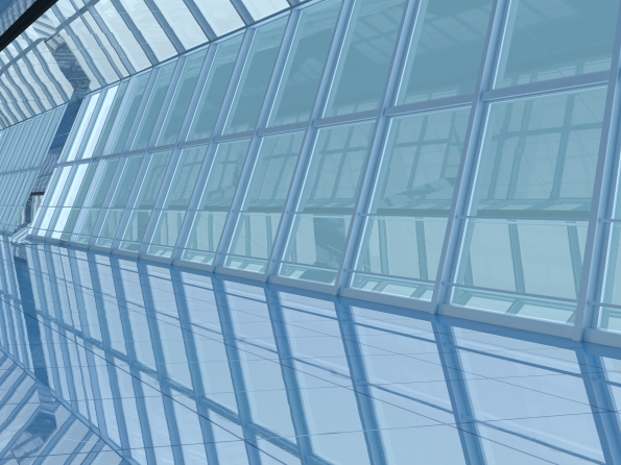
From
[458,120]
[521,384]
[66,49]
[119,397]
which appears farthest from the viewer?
[458,120]

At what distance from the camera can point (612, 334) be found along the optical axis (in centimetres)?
765

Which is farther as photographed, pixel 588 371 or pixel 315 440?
pixel 588 371

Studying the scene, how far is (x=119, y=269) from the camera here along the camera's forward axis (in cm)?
1482

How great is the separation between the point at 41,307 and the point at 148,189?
27428 millimetres

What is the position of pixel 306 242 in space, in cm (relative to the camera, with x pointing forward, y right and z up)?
(3684, -17, -31)

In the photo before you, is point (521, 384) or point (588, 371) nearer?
point (521, 384)

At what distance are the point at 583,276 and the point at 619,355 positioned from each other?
95cm

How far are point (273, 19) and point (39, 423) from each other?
13031 mm

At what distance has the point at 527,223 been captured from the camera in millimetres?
47377

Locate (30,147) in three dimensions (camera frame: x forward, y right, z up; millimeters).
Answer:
(34847, -10835, 3110)

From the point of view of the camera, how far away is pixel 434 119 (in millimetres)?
43645

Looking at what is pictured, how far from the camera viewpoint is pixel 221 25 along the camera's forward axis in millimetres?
16556

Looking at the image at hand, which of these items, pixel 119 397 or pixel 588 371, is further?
pixel 588 371

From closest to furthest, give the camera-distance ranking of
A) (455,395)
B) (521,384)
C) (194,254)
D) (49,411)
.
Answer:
(49,411)
(455,395)
(521,384)
(194,254)

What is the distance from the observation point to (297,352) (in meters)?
6.61

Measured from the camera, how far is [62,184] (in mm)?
24153

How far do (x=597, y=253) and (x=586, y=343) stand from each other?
0.75m

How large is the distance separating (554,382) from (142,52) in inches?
590

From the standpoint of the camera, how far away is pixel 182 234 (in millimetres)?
16825

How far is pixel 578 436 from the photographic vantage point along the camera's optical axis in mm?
4445

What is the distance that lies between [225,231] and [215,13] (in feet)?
11.7

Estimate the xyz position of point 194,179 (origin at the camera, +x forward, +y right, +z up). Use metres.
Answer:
(35.01, -4.43, 1.93)
